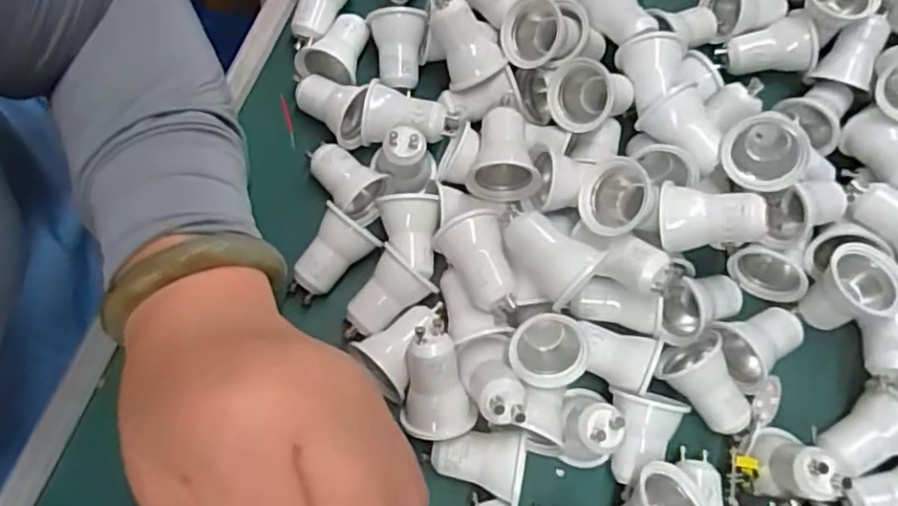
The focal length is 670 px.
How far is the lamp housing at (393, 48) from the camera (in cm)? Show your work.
Endpoints: (397, 6), (398, 90)
True size ~ 4.5 cm
Size in the image = sqrt((398 - 397)**2 + (90 - 6)**2) = 84 px
Depth = focal length * true size / size in the image = 670 * 4.5 / 84 = 35.9 cm
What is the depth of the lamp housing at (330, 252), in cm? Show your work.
Endpoints: (353, 220), (292, 292)
True size ~ 4.6 cm
Size in the image = sqrt((353 - 292)**2 + (292 - 220)**2) = 94 px
Depth = focal length * true size / size in the image = 670 * 4.6 / 94 = 32.8 cm
